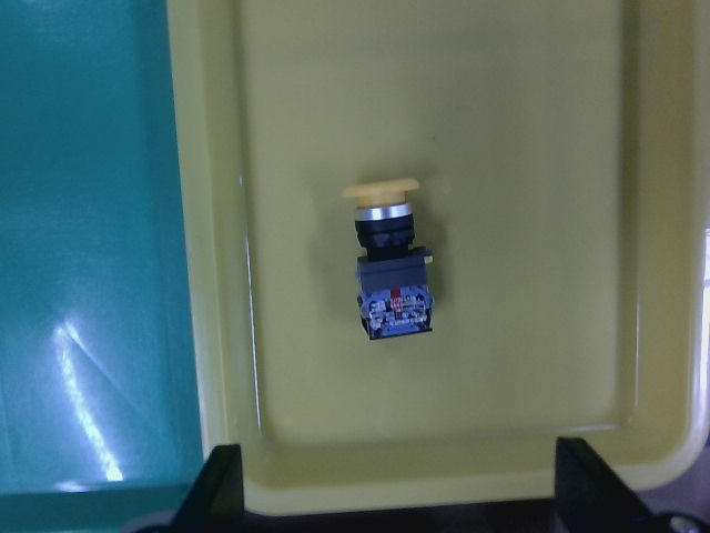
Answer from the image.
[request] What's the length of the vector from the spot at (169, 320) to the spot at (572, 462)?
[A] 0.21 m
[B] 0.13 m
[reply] [A] 0.21 m
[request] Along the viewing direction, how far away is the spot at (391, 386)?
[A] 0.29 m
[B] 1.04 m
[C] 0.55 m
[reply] [A] 0.29 m
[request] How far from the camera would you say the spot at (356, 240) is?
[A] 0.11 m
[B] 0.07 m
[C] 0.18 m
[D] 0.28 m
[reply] [D] 0.28 m
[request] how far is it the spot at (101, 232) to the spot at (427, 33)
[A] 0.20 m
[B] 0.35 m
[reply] [A] 0.20 m
